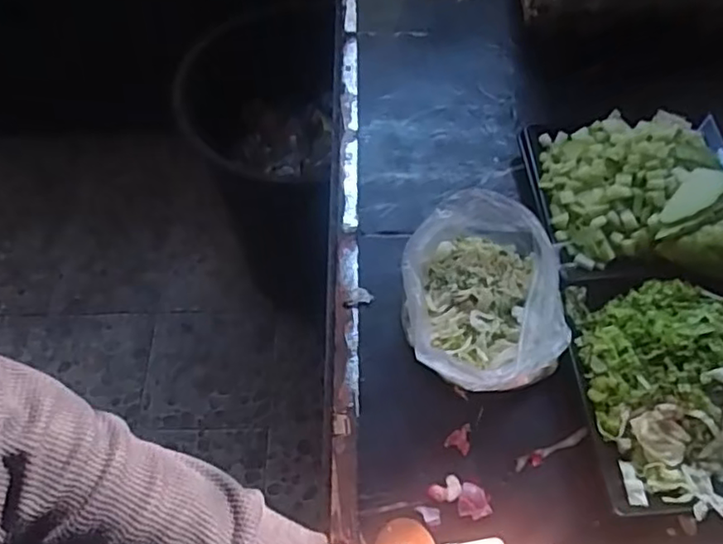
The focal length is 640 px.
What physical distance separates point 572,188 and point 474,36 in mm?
281

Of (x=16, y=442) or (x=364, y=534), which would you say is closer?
(x=16, y=442)

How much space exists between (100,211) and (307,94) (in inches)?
25.33

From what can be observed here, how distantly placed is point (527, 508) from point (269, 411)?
38.00 inches

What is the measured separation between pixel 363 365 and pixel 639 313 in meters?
0.246

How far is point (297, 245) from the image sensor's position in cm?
163.4

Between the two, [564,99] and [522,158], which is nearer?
[522,158]

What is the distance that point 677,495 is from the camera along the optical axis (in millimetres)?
494

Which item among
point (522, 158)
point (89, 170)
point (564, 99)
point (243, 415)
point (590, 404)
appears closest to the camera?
point (590, 404)

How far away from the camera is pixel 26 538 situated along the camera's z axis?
0.374m

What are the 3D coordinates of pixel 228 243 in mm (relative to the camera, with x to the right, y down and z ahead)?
(-340, -73, 1637)

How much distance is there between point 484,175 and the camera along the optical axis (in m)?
0.679

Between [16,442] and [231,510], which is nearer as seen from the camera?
[16,442]

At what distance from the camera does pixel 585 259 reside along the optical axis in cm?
59.5

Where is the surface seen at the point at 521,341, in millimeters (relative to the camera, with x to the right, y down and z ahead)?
(132, 57, 527)

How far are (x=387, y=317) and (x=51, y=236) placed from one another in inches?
53.21

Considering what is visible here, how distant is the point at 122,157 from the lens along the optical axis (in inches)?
68.09

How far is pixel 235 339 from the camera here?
4.987 feet

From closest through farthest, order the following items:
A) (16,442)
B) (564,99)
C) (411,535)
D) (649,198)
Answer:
1. (16,442)
2. (411,535)
3. (649,198)
4. (564,99)

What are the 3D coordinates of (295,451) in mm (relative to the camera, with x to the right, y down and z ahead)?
(-141, 381, 1355)

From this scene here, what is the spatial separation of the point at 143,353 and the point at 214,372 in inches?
6.83

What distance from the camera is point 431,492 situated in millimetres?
515

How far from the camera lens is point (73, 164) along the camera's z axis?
173.7cm
